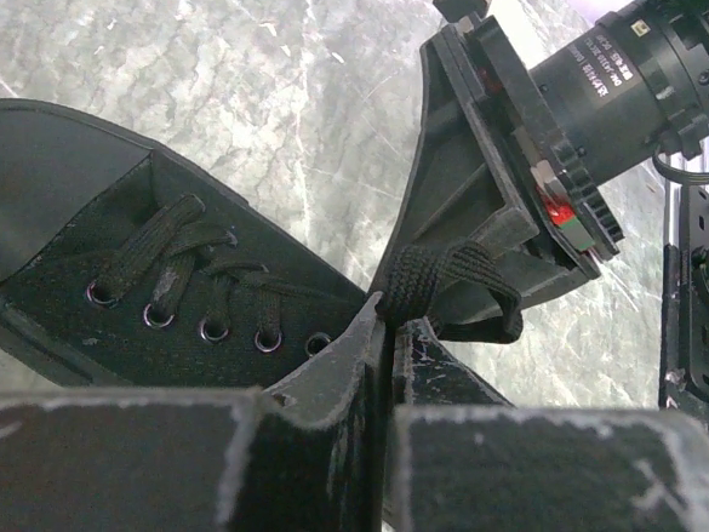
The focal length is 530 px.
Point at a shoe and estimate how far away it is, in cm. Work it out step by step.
Pixel: (121, 272)
Edges: (35, 369), (181, 158)
Span in pixels = √((181 - 35)² + (369 - 158)²) = 257 px
Real span ≈ 8.0 cm
Depth = focal length · real span / span in pixels = 530 · 8.0 / 257 = 16.5 cm
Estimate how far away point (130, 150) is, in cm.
17.7
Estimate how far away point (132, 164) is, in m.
0.175
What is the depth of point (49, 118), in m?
0.168
